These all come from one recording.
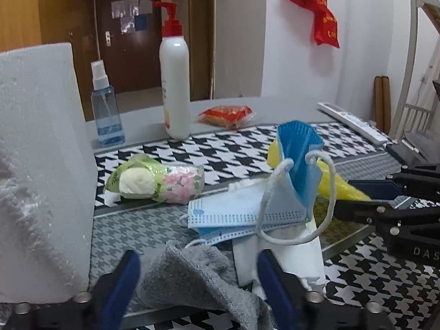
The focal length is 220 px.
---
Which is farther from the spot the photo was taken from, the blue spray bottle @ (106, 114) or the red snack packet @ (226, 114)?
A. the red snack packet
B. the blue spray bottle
A. the red snack packet

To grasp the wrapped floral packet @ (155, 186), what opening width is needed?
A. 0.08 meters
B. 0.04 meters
B. 0.04 meters

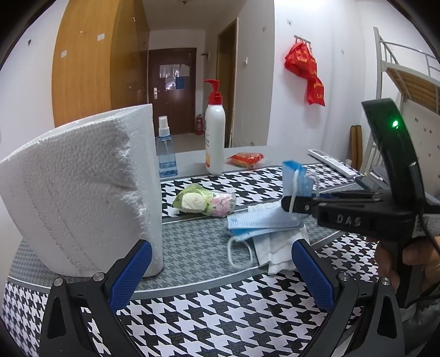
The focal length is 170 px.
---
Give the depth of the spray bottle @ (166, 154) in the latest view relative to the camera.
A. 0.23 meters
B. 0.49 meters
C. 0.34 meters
C. 0.34 meters

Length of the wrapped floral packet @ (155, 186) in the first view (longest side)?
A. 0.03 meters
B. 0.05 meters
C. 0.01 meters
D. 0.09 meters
D. 0.09 meters

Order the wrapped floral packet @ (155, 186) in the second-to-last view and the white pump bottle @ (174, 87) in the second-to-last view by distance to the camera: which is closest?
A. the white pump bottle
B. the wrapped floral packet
B. the wrapped floral packet

